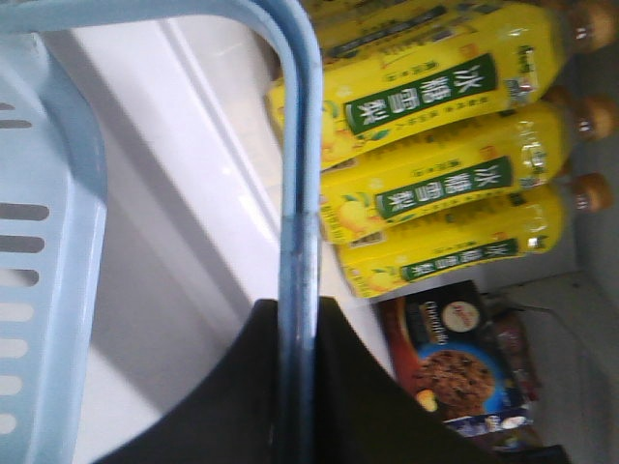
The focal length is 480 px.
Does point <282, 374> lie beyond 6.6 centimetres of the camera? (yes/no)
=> Yes
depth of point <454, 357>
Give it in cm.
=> ~54.4 centimetres
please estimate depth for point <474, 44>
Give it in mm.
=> ~268 millimetres
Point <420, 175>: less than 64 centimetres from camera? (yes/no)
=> Yes
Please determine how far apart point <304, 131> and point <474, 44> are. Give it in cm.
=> ~21.4 centimetres
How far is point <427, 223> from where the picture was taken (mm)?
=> ~390 millimetres
